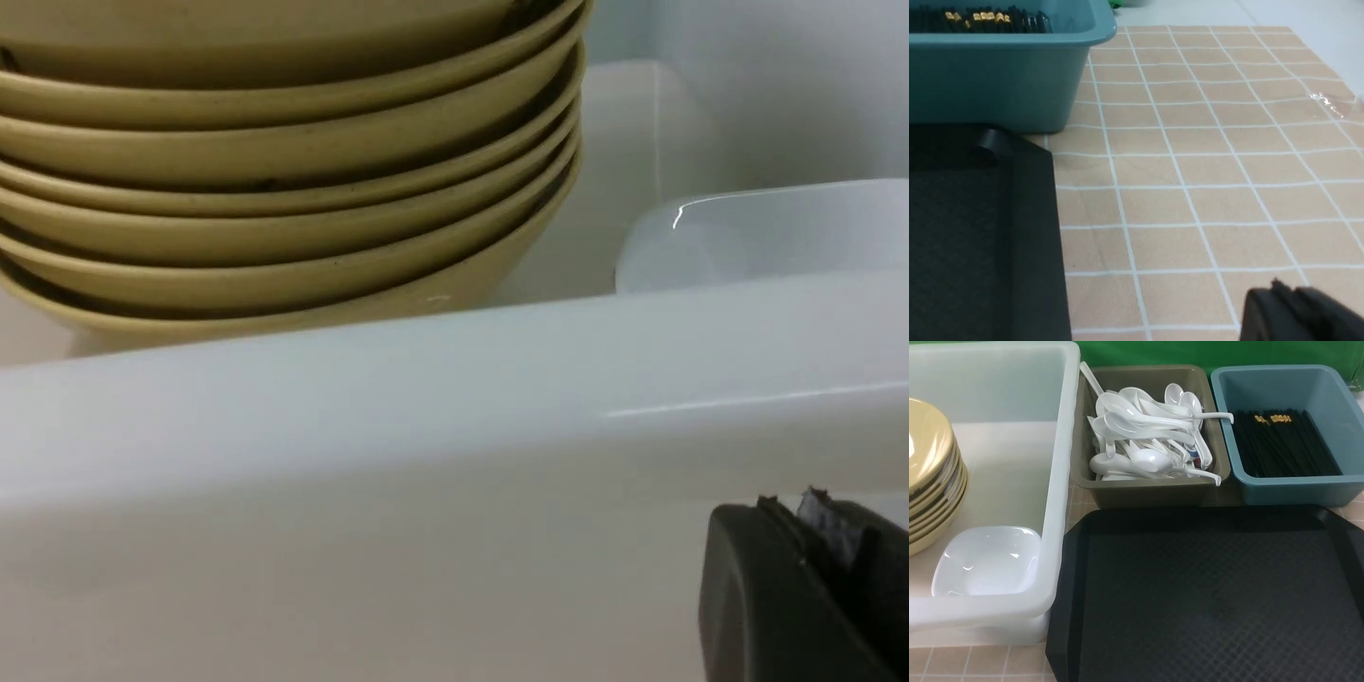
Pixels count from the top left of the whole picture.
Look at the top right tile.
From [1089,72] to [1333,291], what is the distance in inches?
11.69

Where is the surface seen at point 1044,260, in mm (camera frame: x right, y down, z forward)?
(-45, 44, 254)

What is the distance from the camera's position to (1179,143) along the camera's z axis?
16.38 inches

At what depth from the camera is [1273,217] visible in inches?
13.89

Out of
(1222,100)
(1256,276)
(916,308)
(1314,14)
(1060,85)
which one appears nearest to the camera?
(916,308)

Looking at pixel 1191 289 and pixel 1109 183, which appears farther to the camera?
pixel 1109 183

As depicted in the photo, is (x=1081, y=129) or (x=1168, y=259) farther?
(x=1081, y=129)

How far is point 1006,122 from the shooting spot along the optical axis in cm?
39.0

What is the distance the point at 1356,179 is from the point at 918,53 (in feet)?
1.028

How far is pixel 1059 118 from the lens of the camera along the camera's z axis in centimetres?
39.7

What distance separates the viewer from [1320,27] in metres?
0.647

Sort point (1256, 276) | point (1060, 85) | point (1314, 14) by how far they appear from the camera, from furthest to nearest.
point (1314, 14)
point (1060, 85)
point (1256, 276)

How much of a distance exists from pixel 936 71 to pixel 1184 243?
0.195 meters

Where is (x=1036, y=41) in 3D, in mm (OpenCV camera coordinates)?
(-62, -81, 330)

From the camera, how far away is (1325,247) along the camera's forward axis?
0.334 meters

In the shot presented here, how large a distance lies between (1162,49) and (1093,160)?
22.0 centimetres

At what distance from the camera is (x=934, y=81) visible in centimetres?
34.7

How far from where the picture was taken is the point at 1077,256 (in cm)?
30.3

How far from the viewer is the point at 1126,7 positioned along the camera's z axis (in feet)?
2.160

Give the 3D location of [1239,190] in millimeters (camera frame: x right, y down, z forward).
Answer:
(71, 14, 373)

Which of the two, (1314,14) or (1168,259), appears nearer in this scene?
(1168,259)

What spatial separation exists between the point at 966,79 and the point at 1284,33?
1.319ft

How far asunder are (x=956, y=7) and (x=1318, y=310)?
56.4cm
